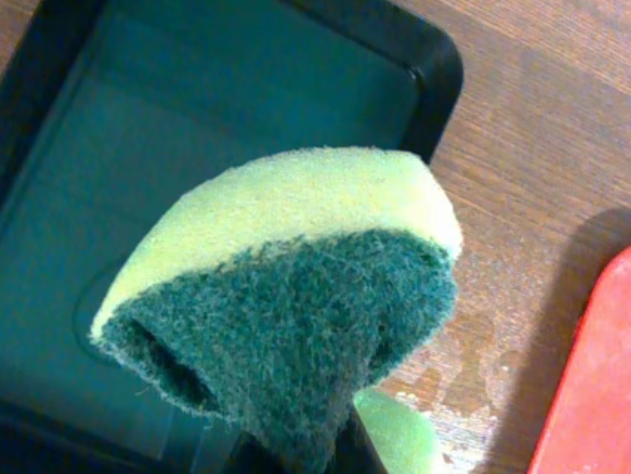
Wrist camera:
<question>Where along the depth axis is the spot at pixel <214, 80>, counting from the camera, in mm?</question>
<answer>255 millimeters</answer>
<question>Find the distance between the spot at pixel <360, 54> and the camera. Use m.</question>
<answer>0.268 meters</answer>
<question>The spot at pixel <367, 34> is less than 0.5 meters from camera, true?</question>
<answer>yes</answer>
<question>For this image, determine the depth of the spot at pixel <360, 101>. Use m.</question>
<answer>0.268 meters</answer>
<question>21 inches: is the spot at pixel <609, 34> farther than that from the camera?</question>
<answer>no</answer>
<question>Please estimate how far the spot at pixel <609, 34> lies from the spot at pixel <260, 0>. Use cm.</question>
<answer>21.8 centimeters</answer>
